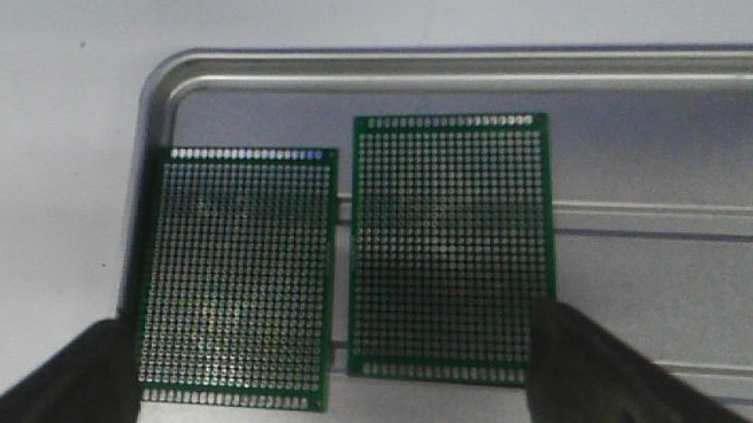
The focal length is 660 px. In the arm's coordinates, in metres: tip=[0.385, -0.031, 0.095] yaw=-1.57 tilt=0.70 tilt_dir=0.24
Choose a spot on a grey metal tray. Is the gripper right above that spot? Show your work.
Grey metal tray: pixel (650, 124)
Going straight down, the gripper lands at: (384, 372)
Gap right in the image ≈ 0.084 m
Gap up in the image ≈ 0.070 m
Image right, in the arm's axes = (cos(yaw), sin(yaw)) = (cos(-1.57), sin(-1.57)) = (0.001, -1.000)
Image up, in the arm's axes = (-sin(yaw), cos(yaw)) = (1.000, 0.001)
Move = gap right × image right + gap up × image up = 0.084 × (0.001, -1.000) + 0.070 × (1.000, 0.001) = (0.070, -0.084) m
Goal = tip + move = (0.385, -0.031) + (0.070, -0.084) = (0.455, -0.115) m
Distance to move = √(0.070² + (-0.084)²) = 0.109 m
Lined up (within 0.02 m)? 0.109 ≥ 0.02, so no
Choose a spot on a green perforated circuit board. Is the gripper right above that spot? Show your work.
Green perforated circuit board: pixel (453, 215)
Going straight down, the gripper lands at: (384, 372)
Gap right in the image ≈ 0.024 m
Gap up in the image ≈ 0.046 m
Image right, in the arm's axes = (cos(yaw), sin(yaw)) = (cos(-1.57), sin(-1.57)) = (0.001, -1.000)
Image up, in the arm's axes = (-sin(yaw), cos(yaw)) = (1.000, 0.001)
Move = gap right × image right + gap up × image up = 0.024 × (0.001, -1.000) + 0.046 × (1.000, 0.001) = (0.046, -0.024) m
Goal = tip + move = (0.385, -0.031) + (0.046, -0.024) = (0.431, -0.055) m
Distance to move = √(0.046² + (-0.024)²) = 0.052 m
Lined up (within 0.02 m)? 0.052 ≥ 0.02, so no
